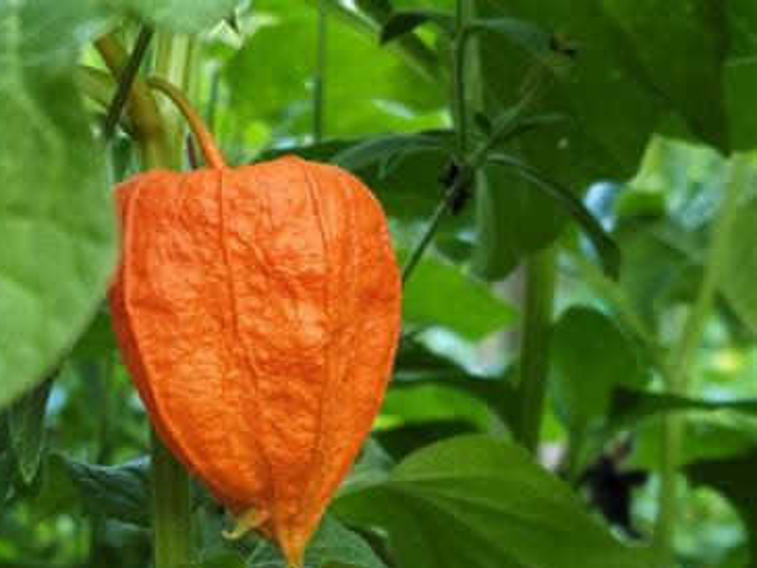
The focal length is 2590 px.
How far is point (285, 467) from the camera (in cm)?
33.8
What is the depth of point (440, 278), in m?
0.55
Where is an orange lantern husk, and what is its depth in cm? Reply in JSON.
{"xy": [258, 328], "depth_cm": 33.4}
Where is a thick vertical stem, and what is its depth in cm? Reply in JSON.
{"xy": [536, 345], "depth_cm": 52.5}
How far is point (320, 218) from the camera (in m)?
0.34
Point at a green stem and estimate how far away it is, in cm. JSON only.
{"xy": [689, 357], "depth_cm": 55.7}
